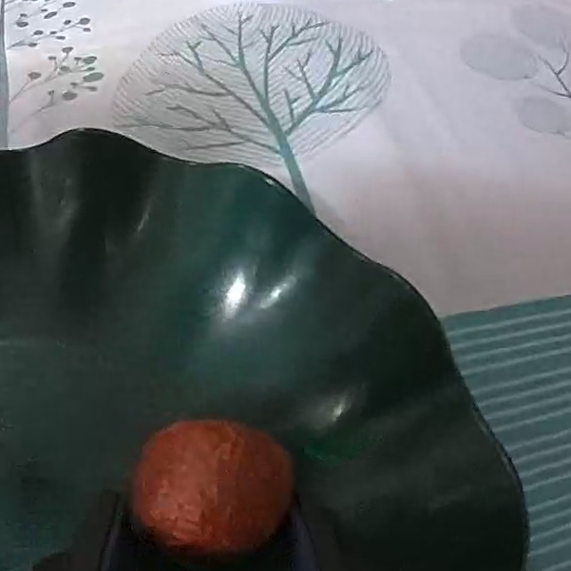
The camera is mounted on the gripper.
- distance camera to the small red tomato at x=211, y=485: 10.1 cm
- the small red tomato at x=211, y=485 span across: 3.1 cm
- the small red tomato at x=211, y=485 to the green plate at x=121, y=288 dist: 6.3 cm
